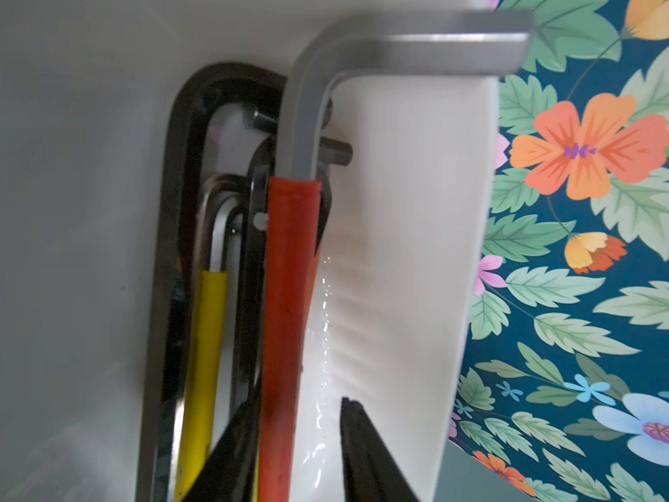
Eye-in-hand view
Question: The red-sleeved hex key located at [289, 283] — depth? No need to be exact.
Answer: approx. 8 cm

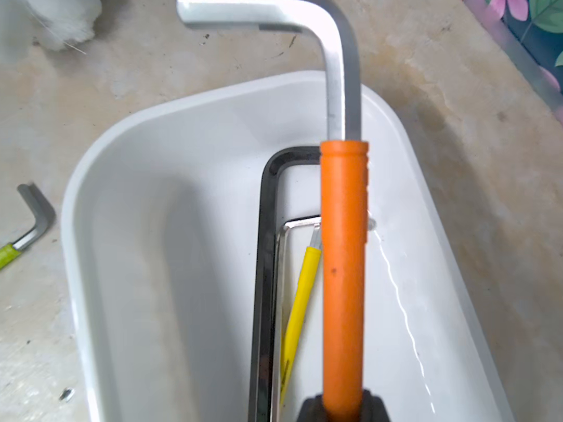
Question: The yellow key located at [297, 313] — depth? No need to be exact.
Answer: approx. 21 cm

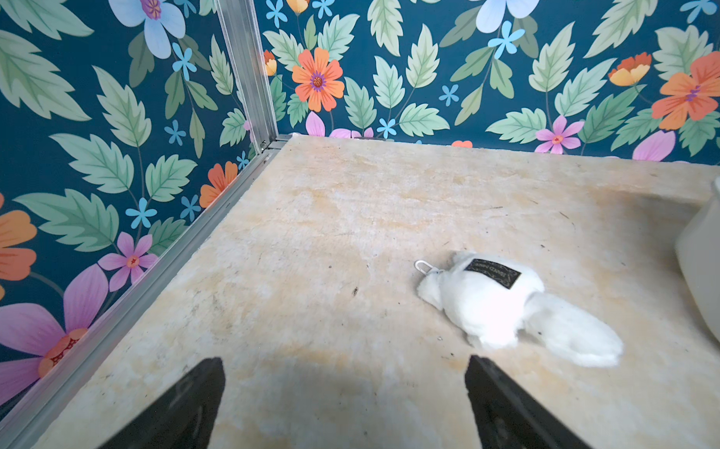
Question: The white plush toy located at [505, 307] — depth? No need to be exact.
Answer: approx. 16 cm

